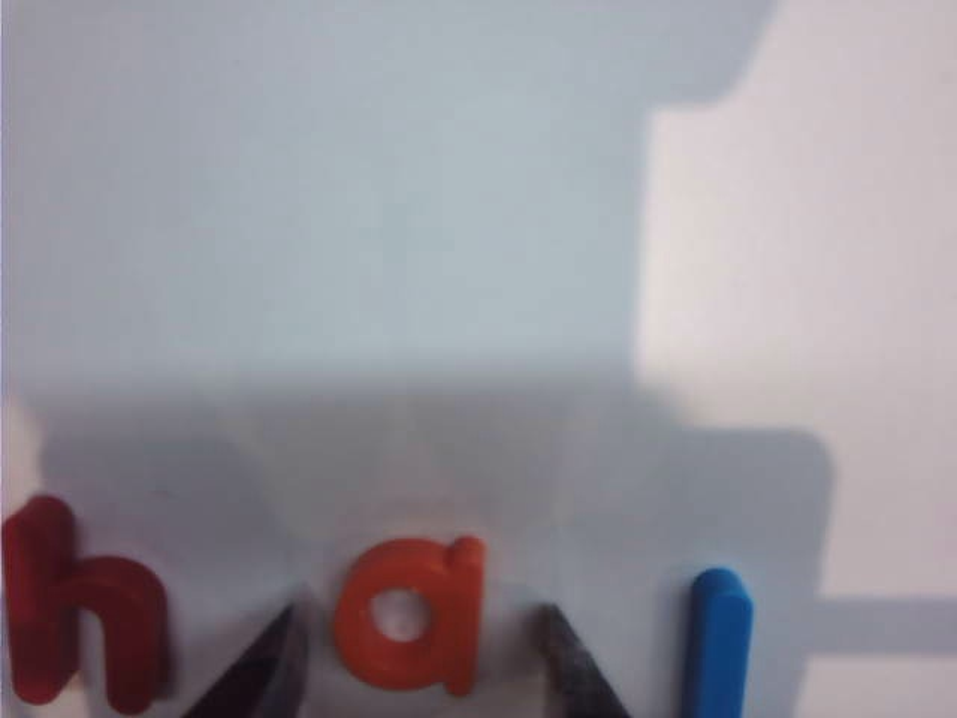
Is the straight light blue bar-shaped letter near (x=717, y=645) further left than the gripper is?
no
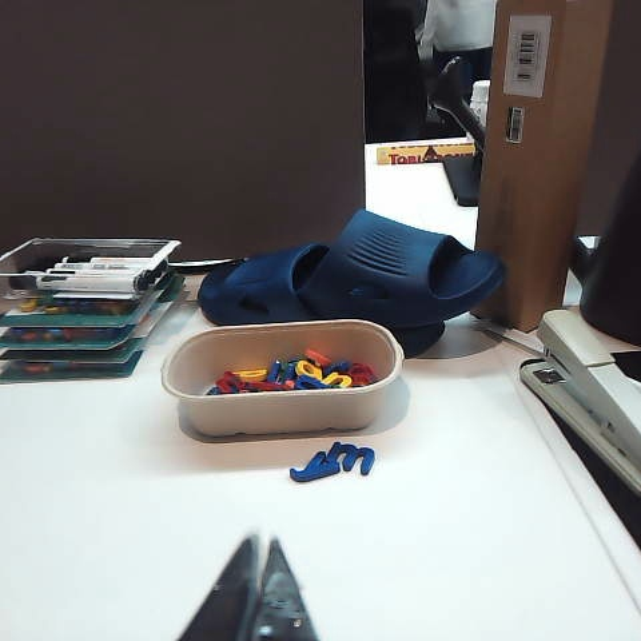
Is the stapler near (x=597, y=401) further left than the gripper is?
no
